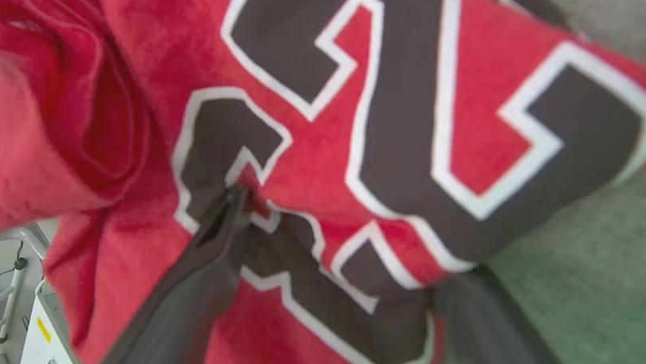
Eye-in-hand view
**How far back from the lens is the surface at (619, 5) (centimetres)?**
6.2 cm

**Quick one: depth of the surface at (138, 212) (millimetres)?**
122 mm

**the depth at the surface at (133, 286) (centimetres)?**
12.4 cm

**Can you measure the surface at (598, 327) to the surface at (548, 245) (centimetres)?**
1.7 cm

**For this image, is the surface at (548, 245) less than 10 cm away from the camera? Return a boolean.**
true

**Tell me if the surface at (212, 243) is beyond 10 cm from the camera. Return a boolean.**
false

